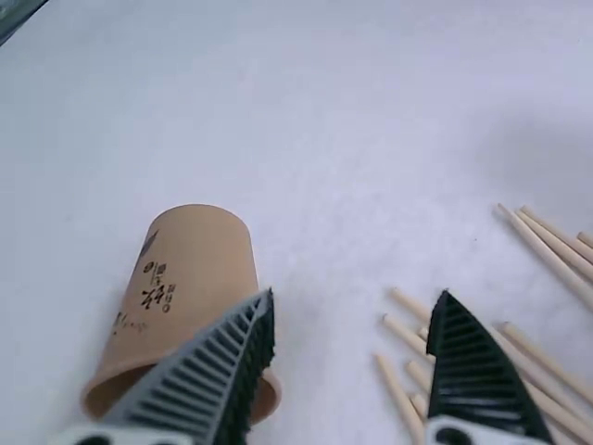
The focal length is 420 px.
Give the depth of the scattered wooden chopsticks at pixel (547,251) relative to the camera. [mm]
211 mm
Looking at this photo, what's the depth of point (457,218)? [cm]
23.3 cm
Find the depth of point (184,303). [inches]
5.8 in
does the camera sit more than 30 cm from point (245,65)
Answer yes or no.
Yes
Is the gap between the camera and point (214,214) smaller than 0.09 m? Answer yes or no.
No
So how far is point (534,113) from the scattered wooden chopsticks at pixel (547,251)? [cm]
10.7 cm
